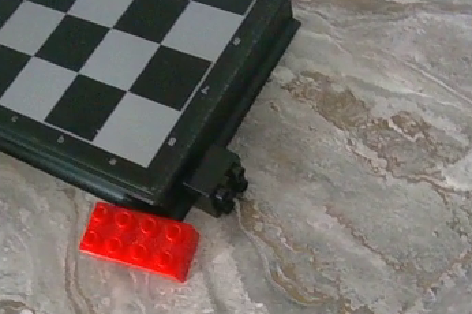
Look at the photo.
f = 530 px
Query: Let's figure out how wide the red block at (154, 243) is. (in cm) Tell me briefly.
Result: Around 3.0 cm across.
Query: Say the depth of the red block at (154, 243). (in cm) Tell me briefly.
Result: That's 30.5 cm.
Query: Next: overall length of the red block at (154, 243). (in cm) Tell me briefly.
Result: It's 6.5 cm long.
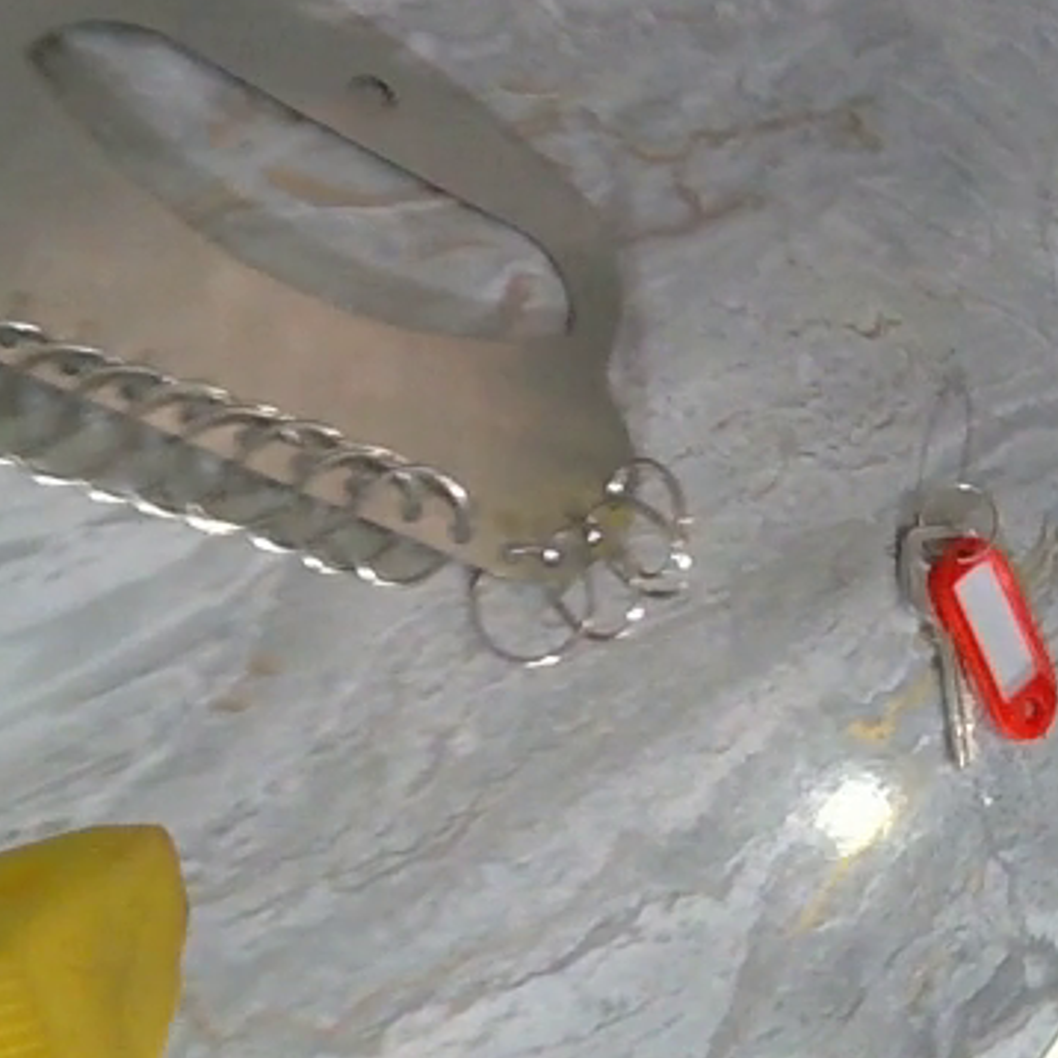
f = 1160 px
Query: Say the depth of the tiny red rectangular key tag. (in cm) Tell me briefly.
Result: That's 25.9 cm.
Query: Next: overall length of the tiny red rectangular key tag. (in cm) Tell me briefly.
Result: It's 5.0 cm long.
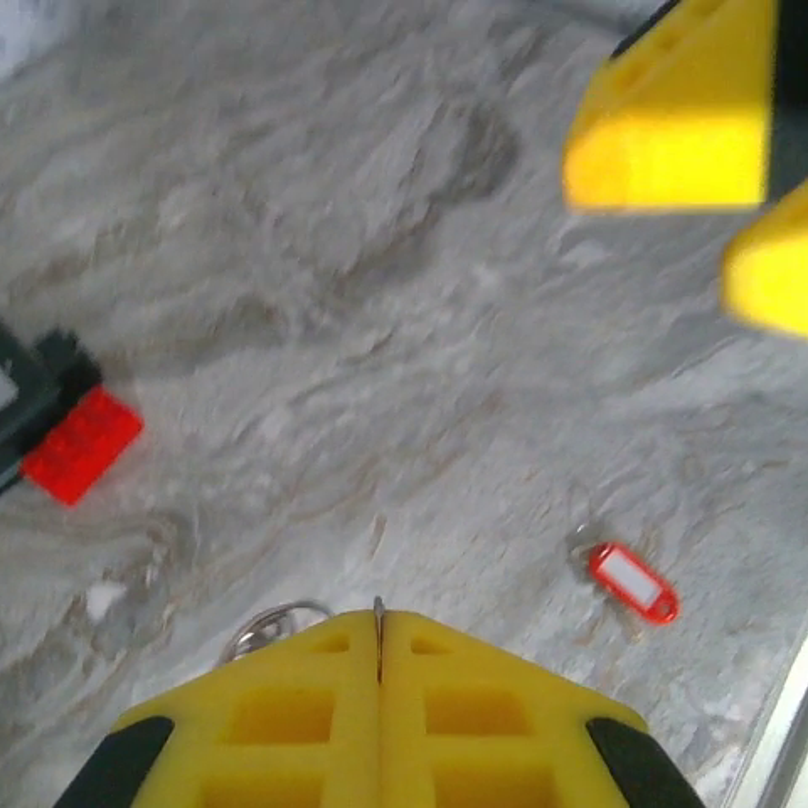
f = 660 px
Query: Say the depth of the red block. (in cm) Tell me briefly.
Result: That's 36.8 cm.
